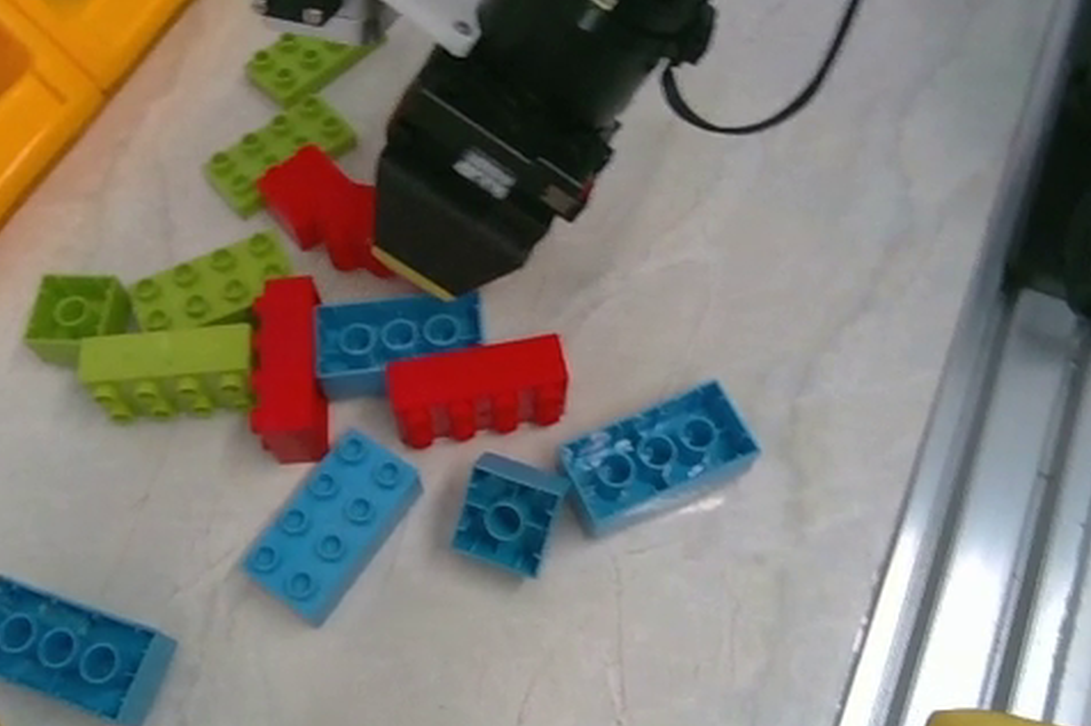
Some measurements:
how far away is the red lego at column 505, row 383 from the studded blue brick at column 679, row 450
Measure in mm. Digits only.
65
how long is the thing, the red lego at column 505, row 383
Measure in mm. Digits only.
62
